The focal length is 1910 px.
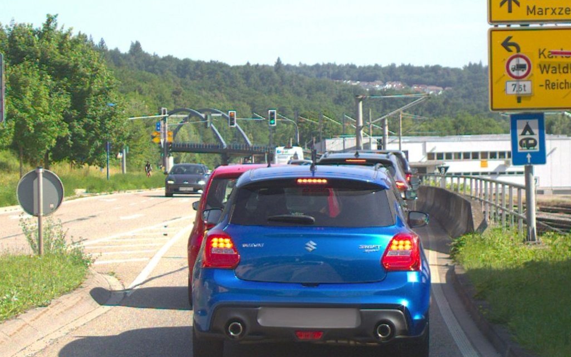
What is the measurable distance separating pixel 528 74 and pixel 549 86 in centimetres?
33

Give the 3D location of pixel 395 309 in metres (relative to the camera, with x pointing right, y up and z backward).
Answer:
(0.77, -0.91, -13.43)

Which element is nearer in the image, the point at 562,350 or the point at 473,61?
the point at 562,350

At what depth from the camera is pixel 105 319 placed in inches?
679

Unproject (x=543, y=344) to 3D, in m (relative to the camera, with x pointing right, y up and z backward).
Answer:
(1.89, -1.21, -14.09)

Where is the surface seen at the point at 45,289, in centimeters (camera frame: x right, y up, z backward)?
(-225, -104, -1777)

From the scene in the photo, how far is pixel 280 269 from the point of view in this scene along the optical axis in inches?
531

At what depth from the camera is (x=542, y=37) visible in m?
27.3

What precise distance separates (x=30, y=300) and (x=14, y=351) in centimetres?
259

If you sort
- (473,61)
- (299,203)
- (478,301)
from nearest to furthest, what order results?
(299,203)
(478,301)
(473,61)

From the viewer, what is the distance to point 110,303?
19.1 meters

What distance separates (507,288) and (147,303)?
3558mm

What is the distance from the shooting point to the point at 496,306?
56.7 ft

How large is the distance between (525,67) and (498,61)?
39cm

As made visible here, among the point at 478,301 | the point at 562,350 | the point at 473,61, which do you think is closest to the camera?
the point at 562,350

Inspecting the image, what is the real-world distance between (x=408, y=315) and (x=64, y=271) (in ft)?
24.6

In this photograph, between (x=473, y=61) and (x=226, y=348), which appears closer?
(x=226, y=348)

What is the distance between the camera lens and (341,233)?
13483mm

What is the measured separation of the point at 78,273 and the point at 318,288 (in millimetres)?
7238

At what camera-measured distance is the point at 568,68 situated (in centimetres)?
2731

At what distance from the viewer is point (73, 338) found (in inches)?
602

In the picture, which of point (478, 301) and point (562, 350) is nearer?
point (562, 350)

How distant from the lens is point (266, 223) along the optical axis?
13.5m
